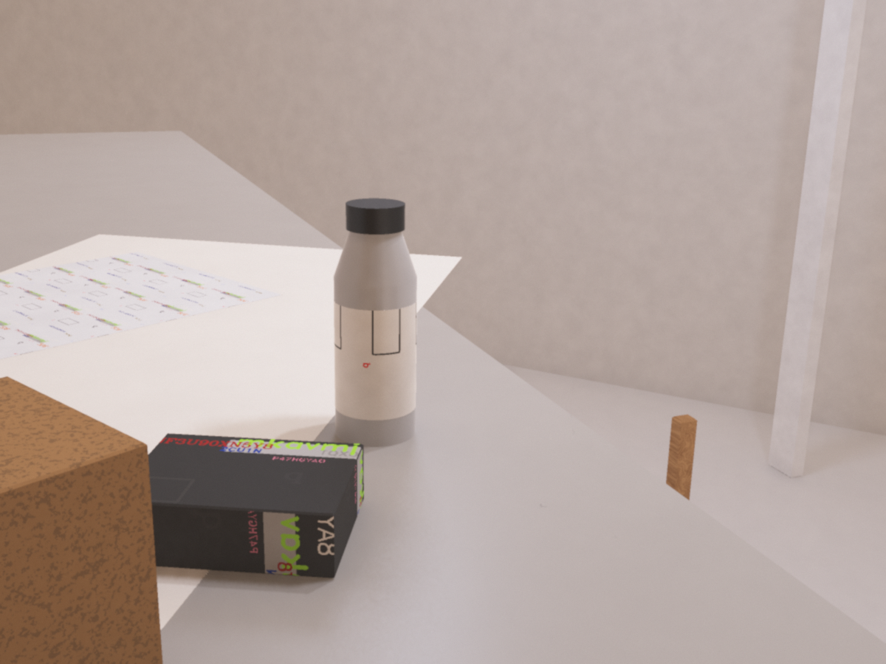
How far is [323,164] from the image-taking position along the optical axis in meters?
3.571

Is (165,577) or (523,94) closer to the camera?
(165,577)

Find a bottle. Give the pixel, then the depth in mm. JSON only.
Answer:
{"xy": [375, 327], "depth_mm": 515}

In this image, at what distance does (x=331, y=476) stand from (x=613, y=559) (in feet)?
0.404

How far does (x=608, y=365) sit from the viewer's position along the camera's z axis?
127.99 inches

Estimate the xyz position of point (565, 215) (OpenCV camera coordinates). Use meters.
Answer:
(0.382, -0.361, 3.192)

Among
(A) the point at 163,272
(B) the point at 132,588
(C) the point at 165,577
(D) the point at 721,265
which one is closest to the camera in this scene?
(B) the point at 132,588

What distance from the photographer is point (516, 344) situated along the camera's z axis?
3.389m

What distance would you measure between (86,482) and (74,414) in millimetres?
41

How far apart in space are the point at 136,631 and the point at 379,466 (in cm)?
19.8

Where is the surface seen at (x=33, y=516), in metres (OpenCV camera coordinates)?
(-0.116, 0.052, 0.290)

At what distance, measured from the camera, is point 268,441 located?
0.466 m

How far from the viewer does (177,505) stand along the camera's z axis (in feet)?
1.329

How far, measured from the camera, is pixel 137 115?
3915mm

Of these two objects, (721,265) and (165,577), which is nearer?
(165,577)

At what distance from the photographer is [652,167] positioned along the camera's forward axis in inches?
119.09

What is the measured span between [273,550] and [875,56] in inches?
105.64

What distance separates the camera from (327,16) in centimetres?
341.4
